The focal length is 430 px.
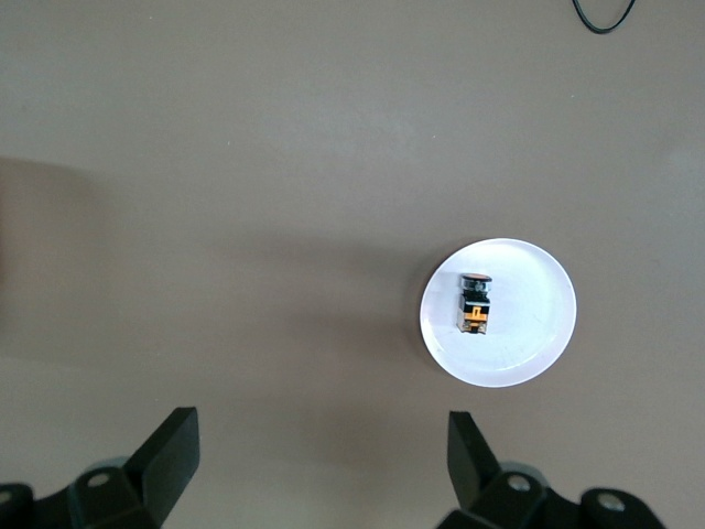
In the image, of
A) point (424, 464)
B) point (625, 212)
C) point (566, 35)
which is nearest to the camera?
point (566, 35)

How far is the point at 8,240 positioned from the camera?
53.5 centimetres

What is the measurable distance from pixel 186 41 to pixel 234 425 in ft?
1.574

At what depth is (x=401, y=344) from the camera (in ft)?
1.769

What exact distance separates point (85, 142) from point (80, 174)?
39 mm

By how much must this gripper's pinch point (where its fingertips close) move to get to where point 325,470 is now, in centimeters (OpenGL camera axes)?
(-2.9, -21.6, -41.0)

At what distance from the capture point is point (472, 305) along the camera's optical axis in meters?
0.487

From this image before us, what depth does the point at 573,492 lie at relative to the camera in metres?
0.566

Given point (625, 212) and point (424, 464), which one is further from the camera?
point (424, 464)

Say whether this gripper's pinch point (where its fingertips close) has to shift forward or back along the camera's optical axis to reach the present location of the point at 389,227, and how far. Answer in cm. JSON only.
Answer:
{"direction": "forward", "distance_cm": 35.0}

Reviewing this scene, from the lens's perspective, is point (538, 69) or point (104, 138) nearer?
point (538, 69)

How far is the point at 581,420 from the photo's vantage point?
1.796ft

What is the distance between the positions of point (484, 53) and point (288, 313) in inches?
15.01

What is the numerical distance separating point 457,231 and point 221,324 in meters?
0.316

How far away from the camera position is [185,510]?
59.4 centimetres

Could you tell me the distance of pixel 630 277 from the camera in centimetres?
51.3

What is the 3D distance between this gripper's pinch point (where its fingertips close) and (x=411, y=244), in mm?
371

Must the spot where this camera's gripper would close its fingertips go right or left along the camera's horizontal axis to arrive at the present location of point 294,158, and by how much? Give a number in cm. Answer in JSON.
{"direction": "left", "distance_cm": 6.1}

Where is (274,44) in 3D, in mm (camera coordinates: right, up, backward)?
(-91, 252, -482)

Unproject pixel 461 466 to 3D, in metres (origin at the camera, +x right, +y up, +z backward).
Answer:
(0.032, -0.062, -0.130)

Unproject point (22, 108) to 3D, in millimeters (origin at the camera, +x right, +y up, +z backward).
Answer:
(-398, 189, -505)

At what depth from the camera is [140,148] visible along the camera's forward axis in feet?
1.668

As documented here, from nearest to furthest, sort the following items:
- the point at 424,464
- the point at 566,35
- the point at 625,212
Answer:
the point at 566,35, the point at 625,212, the point at 424,464

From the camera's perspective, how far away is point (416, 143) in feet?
1.625

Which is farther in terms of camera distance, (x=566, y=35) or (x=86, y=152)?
(x=86, y=152)

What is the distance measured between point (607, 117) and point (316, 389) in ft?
1.568

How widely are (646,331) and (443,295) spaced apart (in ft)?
0.844
